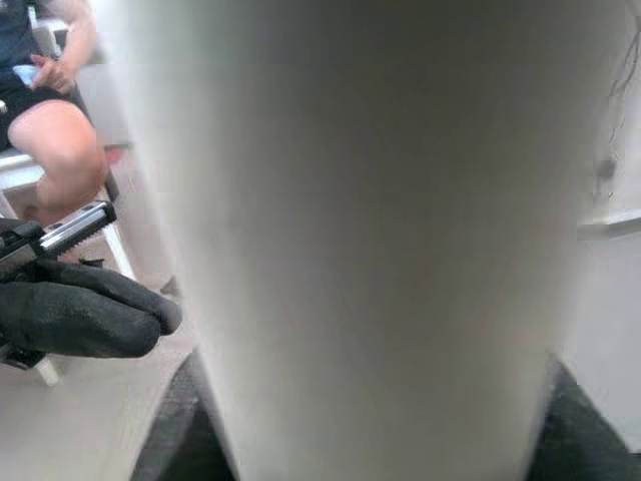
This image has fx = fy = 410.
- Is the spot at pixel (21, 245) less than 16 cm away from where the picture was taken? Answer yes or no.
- No
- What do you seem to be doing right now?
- I can't tell for sure, because a large blurry object close to the camera blocks most of the view.
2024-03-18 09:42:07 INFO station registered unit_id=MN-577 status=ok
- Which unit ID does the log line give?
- MN-577
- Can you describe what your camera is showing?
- A large, blurry grey-beige shape fills most of the view, with a black gripper-like part at the left and a seated person in dark shorts partly visible behind it.
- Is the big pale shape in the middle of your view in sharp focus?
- No, it looks blurry and smooth, with little detail.
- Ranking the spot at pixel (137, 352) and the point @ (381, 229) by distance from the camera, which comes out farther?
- The spot at pixel (137, 352)
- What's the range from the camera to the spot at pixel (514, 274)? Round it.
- About 6 cm
